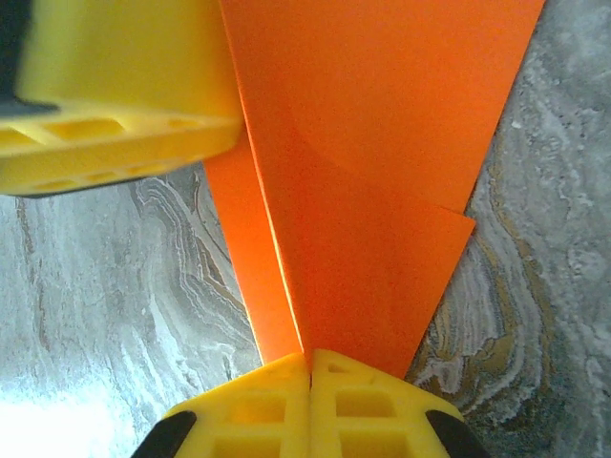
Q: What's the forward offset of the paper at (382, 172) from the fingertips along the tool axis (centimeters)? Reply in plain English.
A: The axial distance from the jaws to the paper at (382, 172) is 2.5 cm.
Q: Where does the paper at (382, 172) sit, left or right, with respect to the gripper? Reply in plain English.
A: With the gripper as reference, the paper at (382, 172) sits to the right.
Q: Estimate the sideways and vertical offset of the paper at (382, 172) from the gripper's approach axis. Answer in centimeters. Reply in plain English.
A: In the tool frame, pointing the fingers straight at the paper at (382, 172) calls for a shift of 1.9 cm to the right and 4.4 cm up.
